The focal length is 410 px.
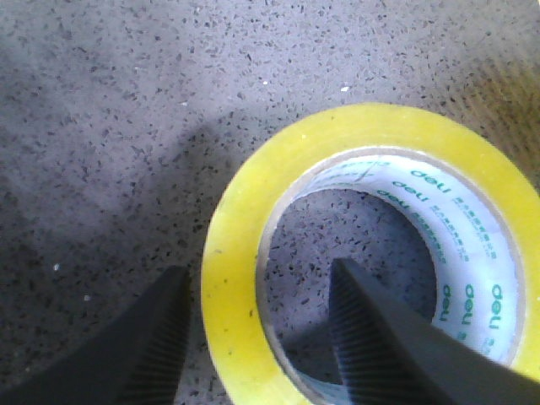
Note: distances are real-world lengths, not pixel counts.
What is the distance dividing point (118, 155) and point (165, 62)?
0.048 meters

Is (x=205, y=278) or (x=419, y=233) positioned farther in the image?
(x=419, y=233)

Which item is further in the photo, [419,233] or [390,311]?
[419,233]

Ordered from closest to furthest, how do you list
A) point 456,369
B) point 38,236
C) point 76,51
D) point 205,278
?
point 456,369 → point 205,278 → point 38,236 → point 76,51

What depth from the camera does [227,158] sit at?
0.597ft

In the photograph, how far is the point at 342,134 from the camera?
0.429 feet

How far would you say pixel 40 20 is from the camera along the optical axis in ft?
0.618

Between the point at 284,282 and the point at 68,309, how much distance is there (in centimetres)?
8.4

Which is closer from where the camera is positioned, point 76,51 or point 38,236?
point 38,236

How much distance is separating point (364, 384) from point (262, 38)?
0.158 metres

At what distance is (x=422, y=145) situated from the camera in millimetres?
132

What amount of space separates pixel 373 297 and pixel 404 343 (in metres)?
0.018

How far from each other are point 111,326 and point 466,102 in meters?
0.182

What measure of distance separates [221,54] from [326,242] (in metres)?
0.099

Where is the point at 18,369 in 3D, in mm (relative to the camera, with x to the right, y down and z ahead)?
(-91, 67, 150)

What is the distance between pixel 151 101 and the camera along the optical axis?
18.5 centimetres

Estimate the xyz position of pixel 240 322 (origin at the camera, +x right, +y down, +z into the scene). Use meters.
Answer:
(-0.008, 0.038, 0.113)

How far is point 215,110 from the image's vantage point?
188 millimetres

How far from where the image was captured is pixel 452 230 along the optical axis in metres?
0.149

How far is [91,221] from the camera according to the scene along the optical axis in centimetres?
16.9

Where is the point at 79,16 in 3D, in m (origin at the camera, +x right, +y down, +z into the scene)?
(-0.087, -0.076, 0.191)

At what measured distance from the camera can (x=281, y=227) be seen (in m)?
0.176

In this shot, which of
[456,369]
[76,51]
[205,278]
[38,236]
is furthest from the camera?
[76,51]
